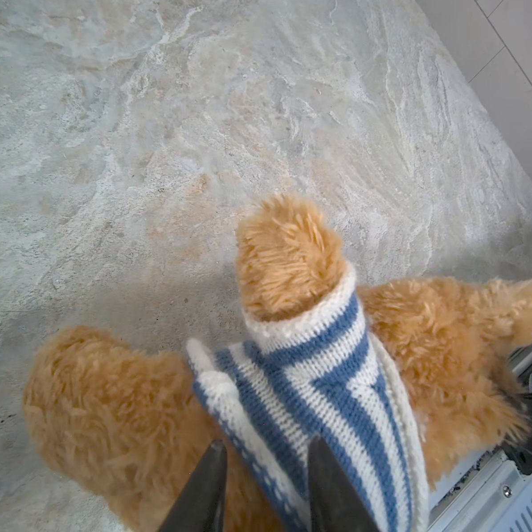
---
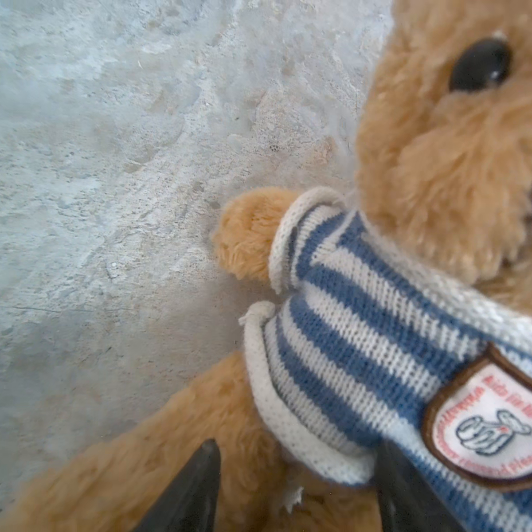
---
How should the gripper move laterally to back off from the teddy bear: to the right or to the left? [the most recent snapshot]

left

